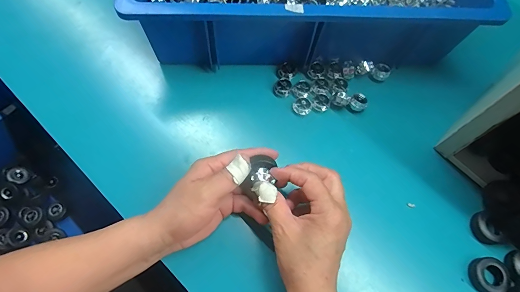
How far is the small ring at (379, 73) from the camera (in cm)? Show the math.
Opposite edges: (386, 64), (375, 80)
Physical span ≈ 2.7 cm
Apparent span = √((386 - 375)² + (80 - 64)²) = 19 px
Focal length ≈ 320 px
Distance from the camera = focal length · physical span / apparent span = 320 · 2.7 / 19 = 45.5 cm
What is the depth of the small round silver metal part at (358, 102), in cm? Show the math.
Opposite edges: (358, 93), (358, 112)
Physical span ≈ 2.6 cm
Apparent span = 112 - 93 = 19 px
Distance from the camera = focal length · physical span / apparent span = 320 · 2.6 / 19 = 43.8 cm
